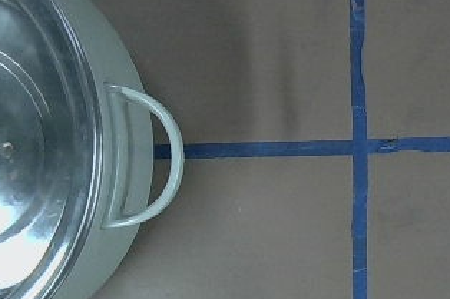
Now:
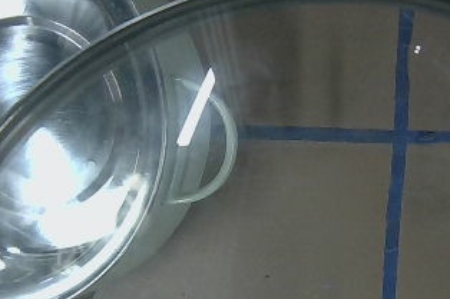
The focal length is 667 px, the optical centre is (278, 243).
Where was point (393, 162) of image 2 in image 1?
[354, 175]
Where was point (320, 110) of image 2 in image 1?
[272, 124]
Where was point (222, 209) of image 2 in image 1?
[172, 237]
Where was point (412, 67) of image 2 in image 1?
[367, 72]
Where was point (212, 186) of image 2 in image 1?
[156, 202]
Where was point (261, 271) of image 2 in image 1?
out of view
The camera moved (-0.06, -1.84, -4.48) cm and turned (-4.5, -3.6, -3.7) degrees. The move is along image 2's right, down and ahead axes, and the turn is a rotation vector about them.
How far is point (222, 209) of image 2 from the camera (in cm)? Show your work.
In image 1: (172, 237)
Lens distortion: small
Without the rotation = (172, 237) rotated by (4.5, 3.6, 3.7) degrees = (217, 179)
Shift in y = 179 - 209 = -30 px
Pixels from centre = 179 - 243 = -64 px
Depth = (focal length * move down - pixels from centre * move ahead) / shift = (667 * (-1.84) - (-64) * (-4.48)) / (-30) = (-1227.28 - 286.72) / (-30) = -1514 / (-30) = 50.5 cm
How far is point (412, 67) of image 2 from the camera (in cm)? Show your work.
In image 1: (367, 72)
Lens distortion: small
Without the rotation = (367, 72) rotated by (4.5, 3.6, 3.7) degrees = (426, 20)
Shift in y = 20 - 67 = -47 px
Pixels from centre = 20 - 243 = -223 px
Depth = (focal length * move down - pixels from centre * move ahead) / shift = (667 * (-1.84) - (-223) * (-4.48)) / (-47) = (-1227.28 - 999.04) / (-47) = -2226.32 / (-47) = 47.4 cm
